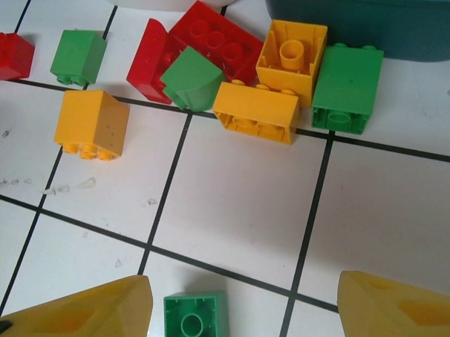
### Considering only the image's vertical axis, to reach the orange-yellow lego at column 93, row 118, which way does the red lego at column 16, row 51 need to move?
(A) up (B) down
B

### To be at the red lego at column 16, row 51, must the green brick at column 350, row 73 go farther from the camera or closer to it?
(A) farther (B) closer
A

### The orange-yellow lego at column 93, row 118: move left or right to align with the gripper?
(A) right (B) left
A

### Which sideways move, left or right, gets the gripper away from the red lego at column 16, row 51?
(A) right (B) left
A

### To place the green brick at column 350, row 73 at the orange-yellow lego at column 93, row 118, which direction across the image would it travel, left or right?
(A) right (B) left
B

